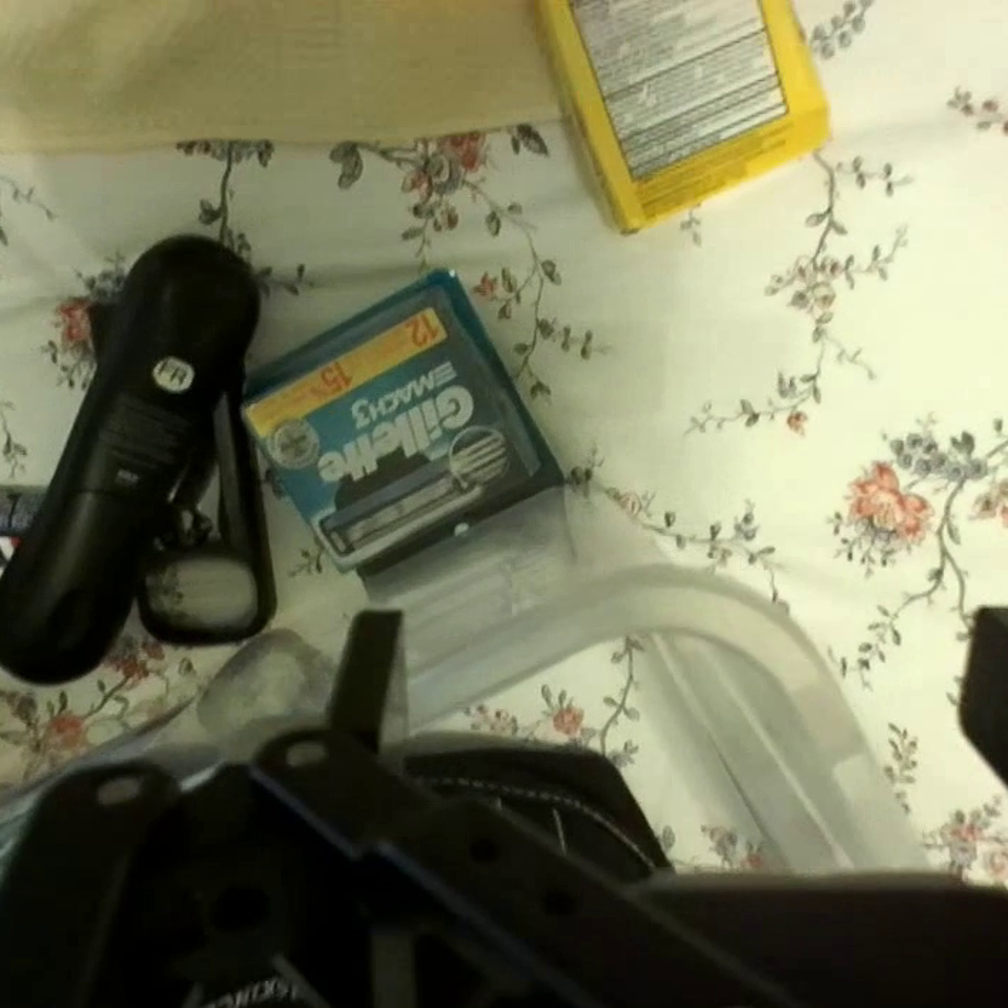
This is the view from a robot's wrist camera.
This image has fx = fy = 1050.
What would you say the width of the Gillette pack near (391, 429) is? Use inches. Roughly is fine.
4 inches
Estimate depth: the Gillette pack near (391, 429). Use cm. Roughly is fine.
41 centimetres
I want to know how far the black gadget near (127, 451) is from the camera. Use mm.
410 millimetres
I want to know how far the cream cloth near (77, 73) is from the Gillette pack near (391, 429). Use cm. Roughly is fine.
17 centimetres
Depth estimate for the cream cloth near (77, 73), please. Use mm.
388 millimetres
